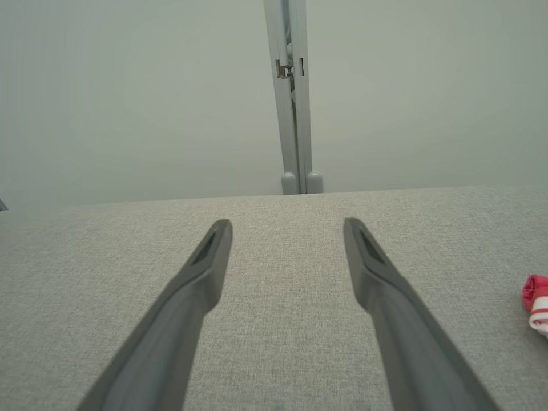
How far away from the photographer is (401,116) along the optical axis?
617 mm

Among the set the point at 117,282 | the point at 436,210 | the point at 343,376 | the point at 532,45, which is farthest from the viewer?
the point at 532,45

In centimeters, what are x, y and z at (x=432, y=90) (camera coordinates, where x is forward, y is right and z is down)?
(57.9, 33.1, -24.0)

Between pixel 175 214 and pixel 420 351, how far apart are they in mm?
358

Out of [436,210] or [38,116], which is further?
[38,116]

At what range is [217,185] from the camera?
78.8 cm

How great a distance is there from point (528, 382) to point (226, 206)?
1.077 feet

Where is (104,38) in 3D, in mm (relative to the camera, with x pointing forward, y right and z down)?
(611, -375, -369)

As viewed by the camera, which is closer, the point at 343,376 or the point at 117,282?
the point at 343,376

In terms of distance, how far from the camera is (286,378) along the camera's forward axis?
0.180 metres

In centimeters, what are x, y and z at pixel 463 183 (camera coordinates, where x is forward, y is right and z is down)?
(67.6, 46.1, -5.3)

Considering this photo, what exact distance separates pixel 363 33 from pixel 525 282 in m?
0.515

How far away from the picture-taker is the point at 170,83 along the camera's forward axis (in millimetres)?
649

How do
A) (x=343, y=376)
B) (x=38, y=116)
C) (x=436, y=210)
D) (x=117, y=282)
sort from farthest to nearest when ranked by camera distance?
(x=38, y=116) > (x=436, y=210) > (x=117, y=282) > (x=343, y=376)

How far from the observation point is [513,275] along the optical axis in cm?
22.8

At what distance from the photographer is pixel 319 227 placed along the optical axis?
312 millimetres

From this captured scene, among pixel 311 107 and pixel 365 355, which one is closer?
pixel 365 355

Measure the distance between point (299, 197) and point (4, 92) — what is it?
0.849 m

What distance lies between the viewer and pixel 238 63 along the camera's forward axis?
60.8 centimetres

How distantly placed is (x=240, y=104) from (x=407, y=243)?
1.681 feet

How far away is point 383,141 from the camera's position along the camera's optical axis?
0.653 m

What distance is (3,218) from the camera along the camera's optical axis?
0.443 metres

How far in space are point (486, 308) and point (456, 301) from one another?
2.0 centimetres
